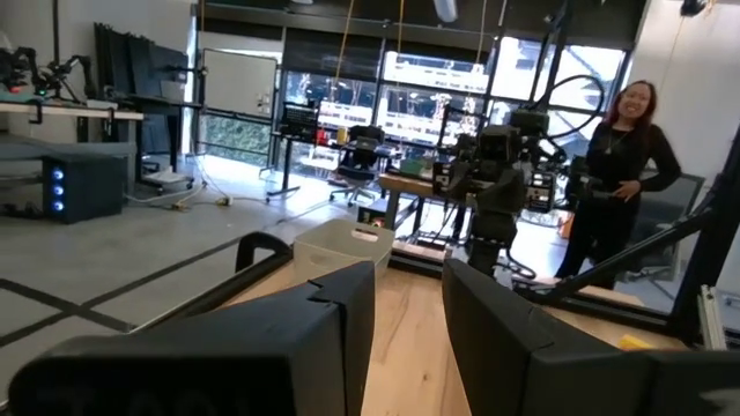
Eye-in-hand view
lens-to-surface at (x=318, y=172) distance - 4.6 m
depth at the surface at (x=140, y=214) - 3.2 m
closer to camera (the surface at (x=179, y=190) vs the surface at (x=530, y=321)) - the surface at (x=530, y=321)
the surface at (x=327, y=79) vs the surface at (x=480, y=224) depth delta - 3.7 m
the surface at (x=577, y=294) depth from viewpoint - 0.8 m
distance from the surface at (x=577, y=294) to the surface at (x=530, y=321) - 0.8 m
